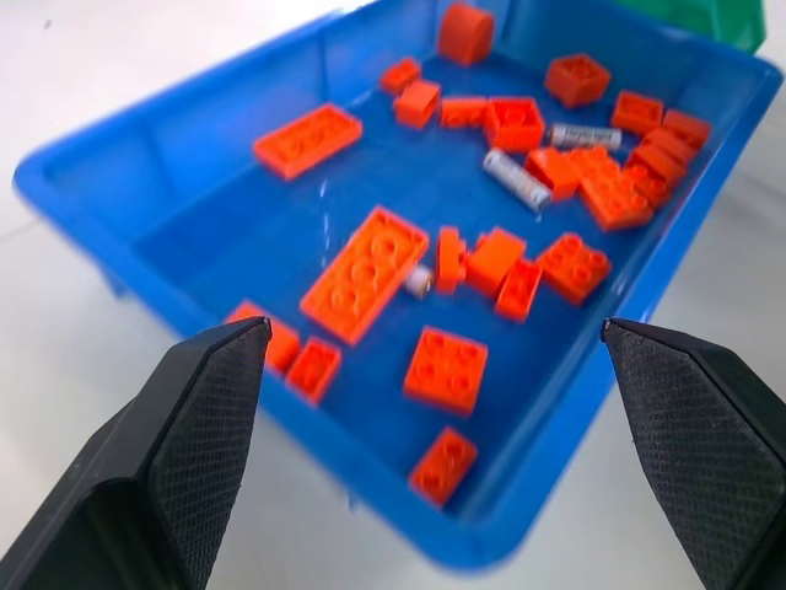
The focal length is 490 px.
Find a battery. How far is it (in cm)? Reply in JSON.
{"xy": [531, 191], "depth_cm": 27.6}
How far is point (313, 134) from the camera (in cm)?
28.7
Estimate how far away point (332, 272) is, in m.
0.223
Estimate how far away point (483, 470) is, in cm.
19.0
